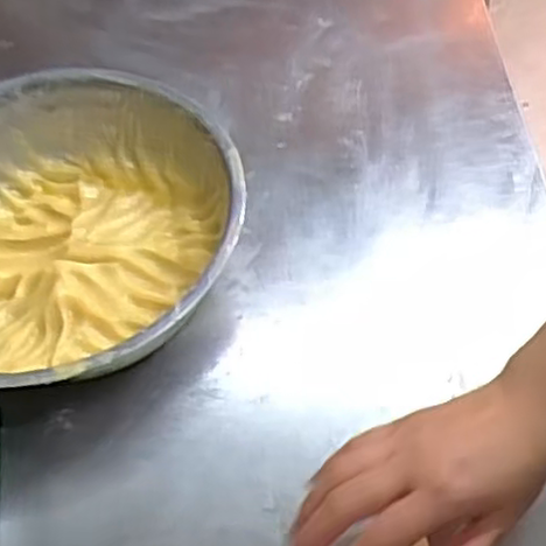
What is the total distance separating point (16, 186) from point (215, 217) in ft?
0.578

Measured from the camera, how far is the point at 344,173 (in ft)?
2.139

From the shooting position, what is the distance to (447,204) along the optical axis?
62.1 centimetres

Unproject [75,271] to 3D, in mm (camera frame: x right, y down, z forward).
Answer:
(-134, 0, 591)

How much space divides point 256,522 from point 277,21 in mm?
464

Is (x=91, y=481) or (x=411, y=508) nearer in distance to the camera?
(x=411, y=508)

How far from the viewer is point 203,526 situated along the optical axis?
19.50 inches

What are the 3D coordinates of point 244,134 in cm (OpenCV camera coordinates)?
(-2.1, -11.2, 68.2)

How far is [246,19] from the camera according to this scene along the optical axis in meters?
0.768

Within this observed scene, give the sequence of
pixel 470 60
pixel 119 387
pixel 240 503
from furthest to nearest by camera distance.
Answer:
pixel 470 60 > pixel 119 387 > pixel 240 503

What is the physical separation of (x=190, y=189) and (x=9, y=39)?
0.990 feet

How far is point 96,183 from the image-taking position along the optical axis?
0.666 meters

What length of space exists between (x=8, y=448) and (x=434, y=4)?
53.6 centimetres

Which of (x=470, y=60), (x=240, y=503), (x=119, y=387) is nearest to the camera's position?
(x=240, y=503)

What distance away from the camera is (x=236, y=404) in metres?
0.556

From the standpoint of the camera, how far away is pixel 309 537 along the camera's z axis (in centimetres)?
40.3

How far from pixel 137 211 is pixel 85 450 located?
185 mm

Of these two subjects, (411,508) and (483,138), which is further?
(483,138)

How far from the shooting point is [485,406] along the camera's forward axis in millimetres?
417

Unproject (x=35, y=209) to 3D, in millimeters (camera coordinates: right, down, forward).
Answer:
(-176, -46, 655)

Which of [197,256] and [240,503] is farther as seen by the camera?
[197,256]

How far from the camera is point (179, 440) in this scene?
0.540 meters

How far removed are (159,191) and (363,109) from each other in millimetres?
184
